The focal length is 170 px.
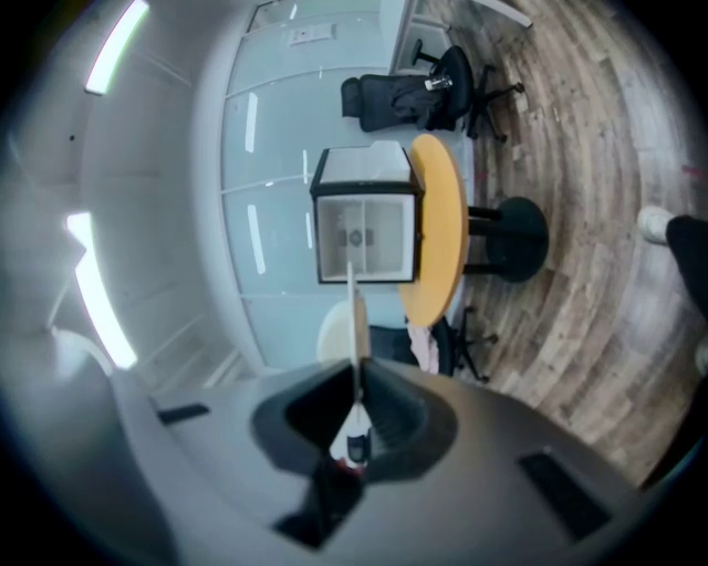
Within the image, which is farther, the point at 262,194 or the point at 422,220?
the point at 262,194

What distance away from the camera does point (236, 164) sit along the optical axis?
1.133 m

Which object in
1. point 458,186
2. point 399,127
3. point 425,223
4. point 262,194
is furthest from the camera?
point 262,194

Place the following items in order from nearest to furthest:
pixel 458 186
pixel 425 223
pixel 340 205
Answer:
pixel 458 186, pixel 425 223, pixel 340 205

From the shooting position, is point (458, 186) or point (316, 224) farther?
point (316, 224)

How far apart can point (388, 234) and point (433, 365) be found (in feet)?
3.422

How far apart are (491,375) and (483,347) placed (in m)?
0.227

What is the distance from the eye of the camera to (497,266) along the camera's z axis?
919 mm

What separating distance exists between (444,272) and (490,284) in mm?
926

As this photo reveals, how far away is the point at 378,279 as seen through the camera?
2.412 feet

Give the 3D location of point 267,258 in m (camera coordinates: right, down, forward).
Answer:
(-0.817, -0.201, 1.422)

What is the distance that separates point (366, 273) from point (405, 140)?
3.661 ft

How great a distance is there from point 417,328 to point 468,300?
539 millimetres

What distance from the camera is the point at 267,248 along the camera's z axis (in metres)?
1.390

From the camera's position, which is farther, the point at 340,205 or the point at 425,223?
the point at 340,205

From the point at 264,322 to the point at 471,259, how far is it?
85.24 inches

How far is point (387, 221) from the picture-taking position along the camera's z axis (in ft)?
2.754

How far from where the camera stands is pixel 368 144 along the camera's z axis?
1.061 meters

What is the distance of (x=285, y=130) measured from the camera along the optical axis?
1036 millimetres

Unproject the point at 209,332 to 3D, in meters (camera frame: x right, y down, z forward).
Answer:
(-2.017, 0.722, 1.808)

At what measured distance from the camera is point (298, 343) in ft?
5.720

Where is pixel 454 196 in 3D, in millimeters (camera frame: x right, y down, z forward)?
(275, -236, 401)

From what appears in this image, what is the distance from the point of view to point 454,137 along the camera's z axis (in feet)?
3.335
